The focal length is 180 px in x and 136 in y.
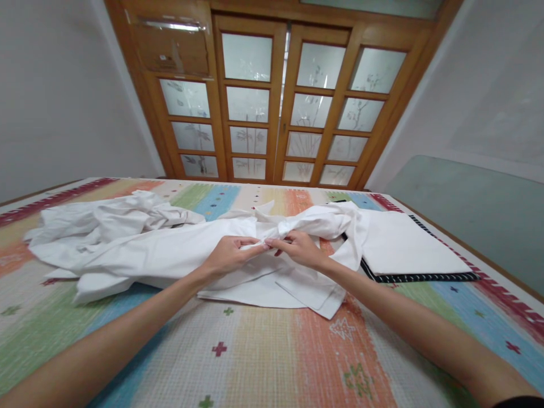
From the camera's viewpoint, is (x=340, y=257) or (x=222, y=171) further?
(x=222, y=171)

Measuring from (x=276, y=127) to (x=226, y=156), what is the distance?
0.73 m

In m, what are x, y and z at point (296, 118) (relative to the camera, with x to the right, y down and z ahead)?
(0.264, -1.192, 1.855)

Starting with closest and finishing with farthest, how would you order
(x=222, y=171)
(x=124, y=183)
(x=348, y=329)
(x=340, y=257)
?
(x=348, y=329)
(x=340, y=257)
(x=124, y=183)
(x=222, y=171)

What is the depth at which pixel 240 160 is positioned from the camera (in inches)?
87.33

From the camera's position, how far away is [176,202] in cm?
65.9

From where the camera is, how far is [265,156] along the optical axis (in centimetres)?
212.9

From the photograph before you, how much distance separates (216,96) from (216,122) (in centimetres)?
28.6

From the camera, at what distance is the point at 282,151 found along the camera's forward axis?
2.06 meters

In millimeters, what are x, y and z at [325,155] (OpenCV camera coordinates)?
(647, -778, 2104)

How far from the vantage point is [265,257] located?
430 millimetres

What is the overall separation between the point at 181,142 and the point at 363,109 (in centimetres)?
196.7

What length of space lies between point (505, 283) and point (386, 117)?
207.5cm

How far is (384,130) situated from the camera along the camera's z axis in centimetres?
185.2

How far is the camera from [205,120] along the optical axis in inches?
74.20

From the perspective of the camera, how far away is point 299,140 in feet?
6.58

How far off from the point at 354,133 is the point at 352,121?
165mm

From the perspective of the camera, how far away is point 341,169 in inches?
88.17

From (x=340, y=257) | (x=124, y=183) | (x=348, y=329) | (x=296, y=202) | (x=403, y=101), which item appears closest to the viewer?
(x=348, y=329)

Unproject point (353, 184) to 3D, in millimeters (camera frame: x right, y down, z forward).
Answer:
(1109, -353, 2328)

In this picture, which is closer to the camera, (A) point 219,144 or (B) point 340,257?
(B) point 340,257

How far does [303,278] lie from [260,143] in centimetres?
203.0

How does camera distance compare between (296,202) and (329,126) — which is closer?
(296,202)
